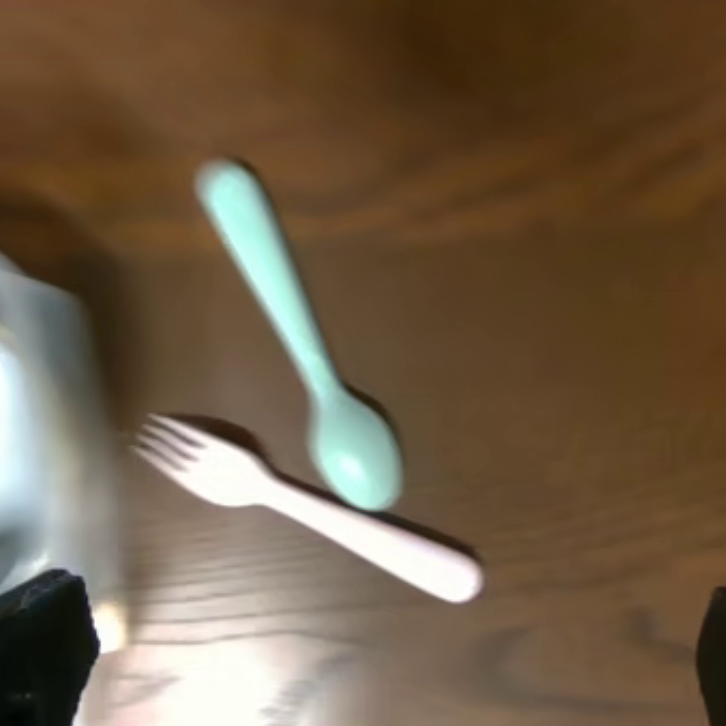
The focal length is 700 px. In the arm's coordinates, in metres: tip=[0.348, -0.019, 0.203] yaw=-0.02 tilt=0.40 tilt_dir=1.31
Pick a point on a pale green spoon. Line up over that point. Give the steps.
Pale green spoon: at (352, 442)
Spot straight below the gripper: (338, 446)
Error right in the picture: about 0.006 m
Error up in the picture: about 0.002 m
Picture right, in the arm's axes = (cos(yaw), sin(yaw)) = (cos(-0.02), sin(-0.02)) = (1.000, -0.020)
Picture up, in the arm's axes = (-sin(yaw), cos(yaw)) = (0.020, 1.000)
Move = error right * picture right + error up * picture up = 0.006 * (1.000, -0.020) + 0.002 * (0.020, 1.000) = (0.006, 0.002) m
Target = tip + move = (0.348, -0.019) + (0.006, 0.002) = (0.354, -0.017) m
Length of the move = sqrt(0.006^2 + 0.002^2) = 0.006 m
Lined up to begin with (within 0.02 m)? 0.006 < 0.02, so yes
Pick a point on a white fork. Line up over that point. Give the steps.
White fork: at (213, 467)
Spot straight below the gripper: (338, 446)
Error right in the picture: about -0.053 m
Error up in the picture: about -0.009 m
Picture right, in the arm's axes = (cos(yaw), sin(yaw)) = (cos(-0.02), sin(-0.02)) = (1.000, -0.020)
Picture up, in the arm's axes = (-sin(yaw), cos(yaw)) = (0.020, 1.000)
Move = error right * picture right + error up * picture up = -0.053 * (1.000, -0.020) + (-0.009) * (0.020, 1.000) = (-0.053, -0.008) m
Target = tip + move = (0.348, -0.019) + (-0.053, -0.008) = (0.295, -0.027) m
Length of the move = sqrt((-0.053)^2 + (-0.008)^2) = 0.054 m
Lined up to begin with (within 0.02 m)? 0.054 >= 0.02, so no
